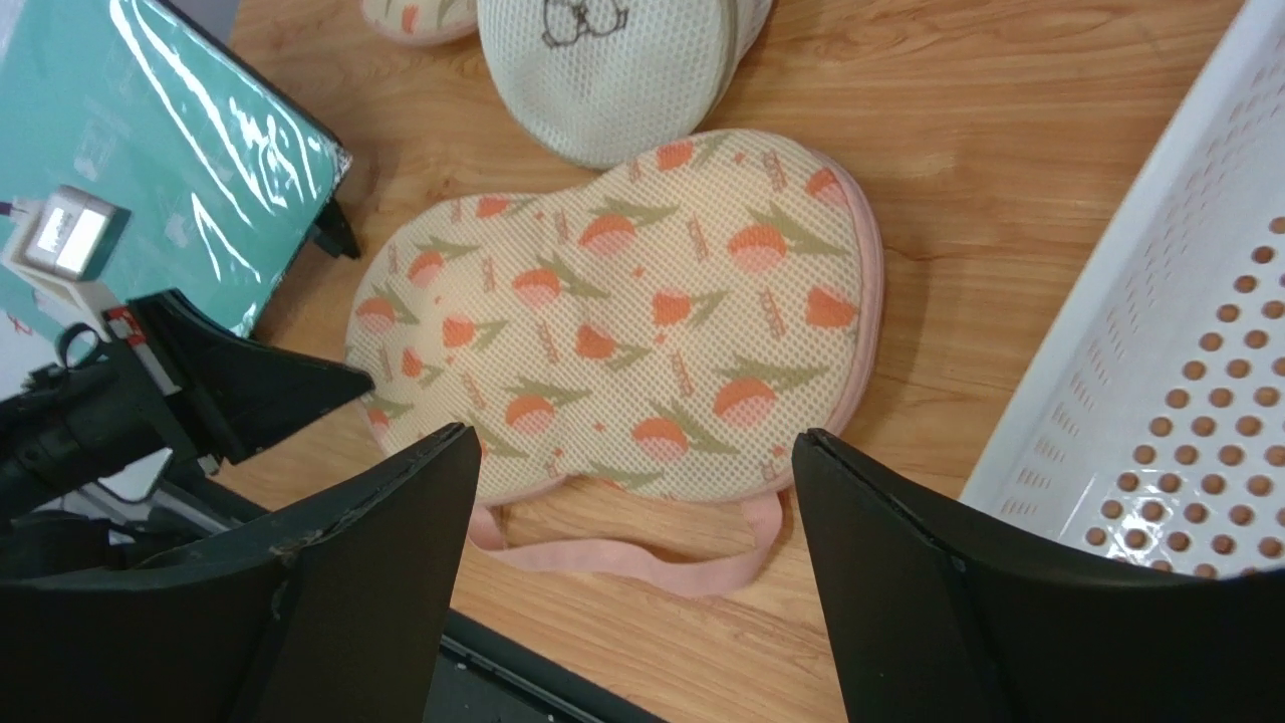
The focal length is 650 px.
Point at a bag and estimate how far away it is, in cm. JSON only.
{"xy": [626, 319], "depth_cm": 31.3}
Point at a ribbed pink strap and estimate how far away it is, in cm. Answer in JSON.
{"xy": [720, 575], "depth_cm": 32.1}
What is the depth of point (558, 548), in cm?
37.3
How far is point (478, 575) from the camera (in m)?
0.400
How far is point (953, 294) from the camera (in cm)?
28.7
